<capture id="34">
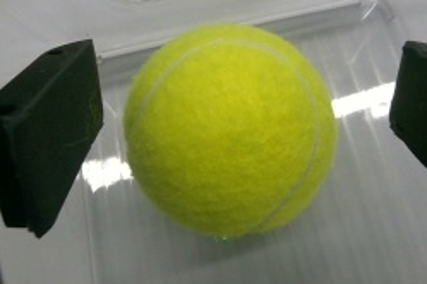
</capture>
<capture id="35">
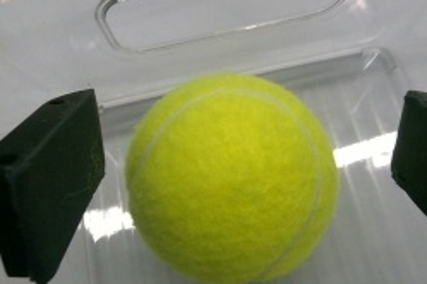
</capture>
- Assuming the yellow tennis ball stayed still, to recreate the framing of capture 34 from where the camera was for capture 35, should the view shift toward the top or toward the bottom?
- toward the bottom
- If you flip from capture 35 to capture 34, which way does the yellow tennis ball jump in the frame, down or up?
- up
